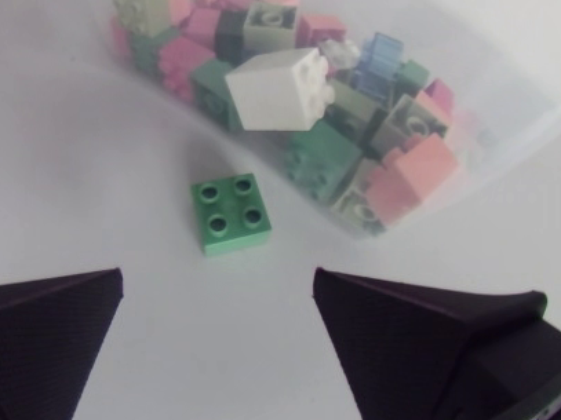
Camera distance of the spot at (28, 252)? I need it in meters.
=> 0.128 meters
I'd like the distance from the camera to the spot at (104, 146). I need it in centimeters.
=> 16.3 centimeters
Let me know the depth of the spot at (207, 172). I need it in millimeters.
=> 168 millimeters
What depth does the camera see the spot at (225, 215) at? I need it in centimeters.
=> 13.8 centimeters
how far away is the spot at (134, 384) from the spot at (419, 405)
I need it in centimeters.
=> 12.2 centimeters
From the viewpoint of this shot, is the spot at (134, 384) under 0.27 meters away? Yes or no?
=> yes
